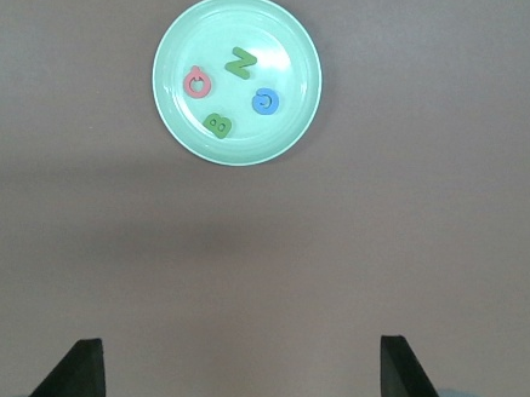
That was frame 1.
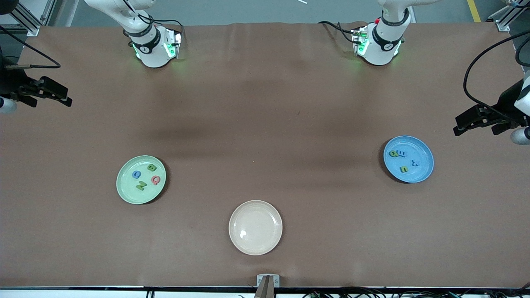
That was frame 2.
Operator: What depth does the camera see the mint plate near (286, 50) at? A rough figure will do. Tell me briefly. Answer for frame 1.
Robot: Roughly 55 centimetres.
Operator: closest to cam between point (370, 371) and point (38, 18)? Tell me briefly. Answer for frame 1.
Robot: That would be point (38, 18).
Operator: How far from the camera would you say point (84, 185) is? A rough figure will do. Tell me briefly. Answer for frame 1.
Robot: I'd estimate 60 centimetres.
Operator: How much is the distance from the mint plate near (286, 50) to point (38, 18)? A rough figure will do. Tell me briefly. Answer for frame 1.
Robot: I'd say 30 centimetres.
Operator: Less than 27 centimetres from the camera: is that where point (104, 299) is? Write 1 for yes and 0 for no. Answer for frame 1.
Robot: 0
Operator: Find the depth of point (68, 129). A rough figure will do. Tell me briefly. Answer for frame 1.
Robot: It's 59 centimetres away.
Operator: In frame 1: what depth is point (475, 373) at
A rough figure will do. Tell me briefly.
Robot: Approximately 64 centimetres.
